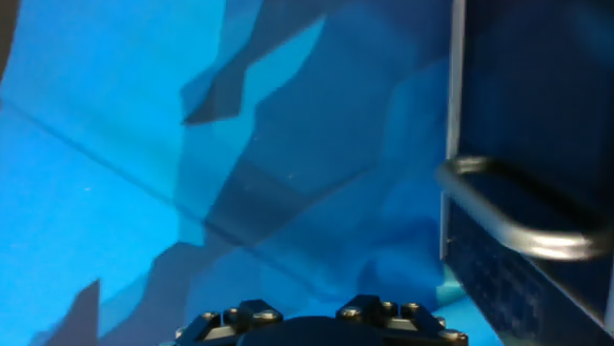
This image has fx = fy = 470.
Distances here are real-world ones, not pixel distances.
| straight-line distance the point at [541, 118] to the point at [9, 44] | 0.414 m |
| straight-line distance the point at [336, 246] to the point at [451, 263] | 0.110 m |
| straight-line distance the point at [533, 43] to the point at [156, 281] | 0.388 m |
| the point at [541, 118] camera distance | 0.277 m |
